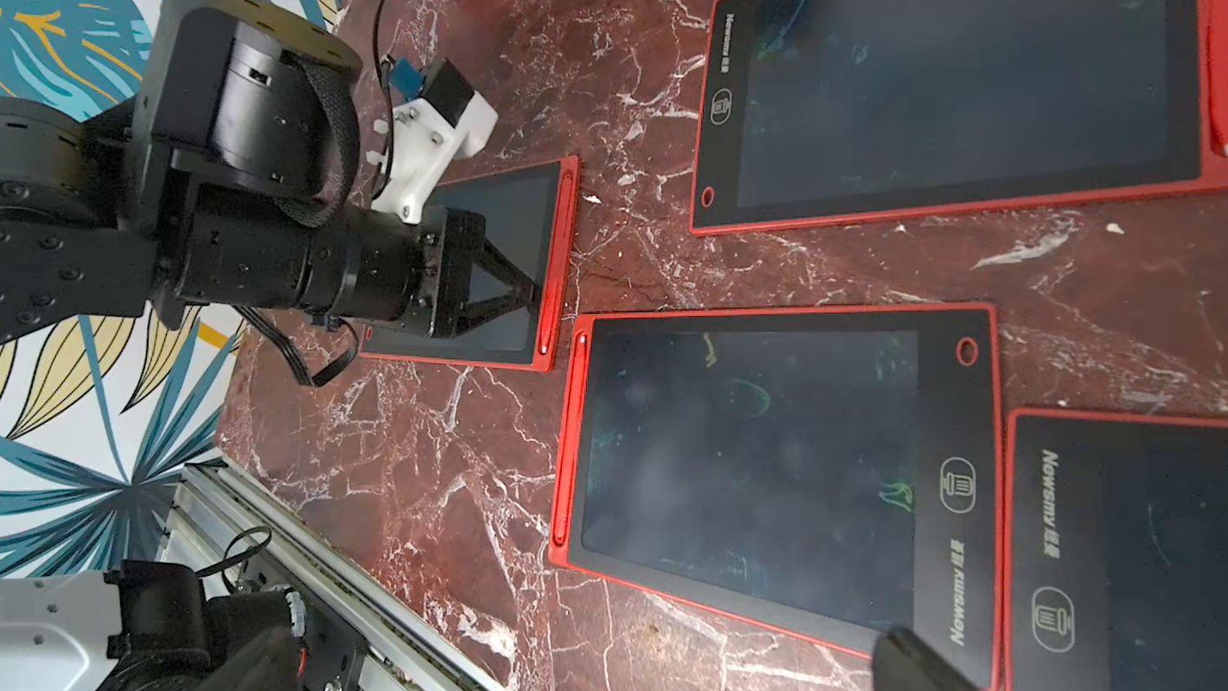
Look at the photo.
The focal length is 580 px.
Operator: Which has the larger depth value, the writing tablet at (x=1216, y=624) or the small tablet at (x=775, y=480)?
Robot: the small tablet
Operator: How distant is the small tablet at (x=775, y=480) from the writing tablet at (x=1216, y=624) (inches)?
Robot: approx. 5.8 in
